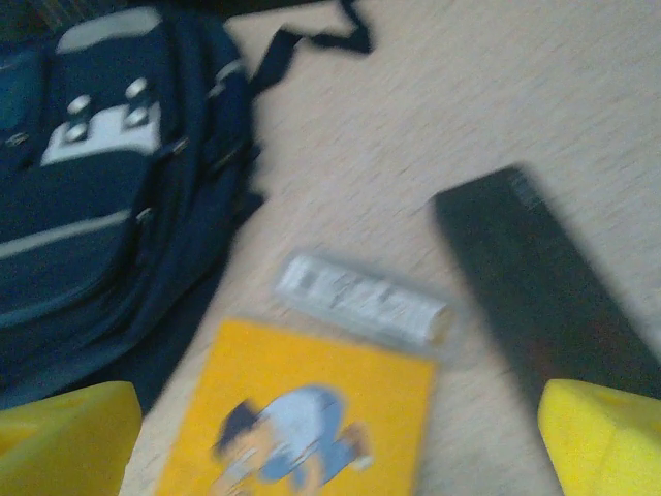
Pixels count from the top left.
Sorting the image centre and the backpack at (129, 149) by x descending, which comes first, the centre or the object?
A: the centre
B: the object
A
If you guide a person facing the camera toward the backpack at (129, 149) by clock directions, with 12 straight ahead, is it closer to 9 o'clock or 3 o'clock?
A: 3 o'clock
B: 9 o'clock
A
